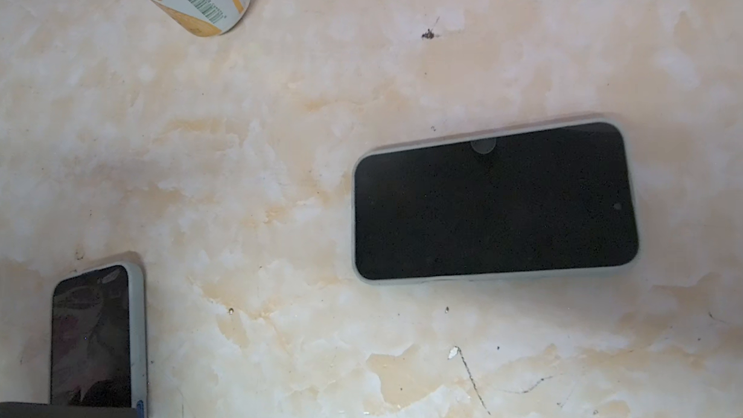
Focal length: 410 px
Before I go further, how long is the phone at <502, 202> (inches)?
About 5.8 in.
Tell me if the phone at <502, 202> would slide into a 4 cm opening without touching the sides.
No
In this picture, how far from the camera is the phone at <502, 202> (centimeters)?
Close to 21.8 cm.
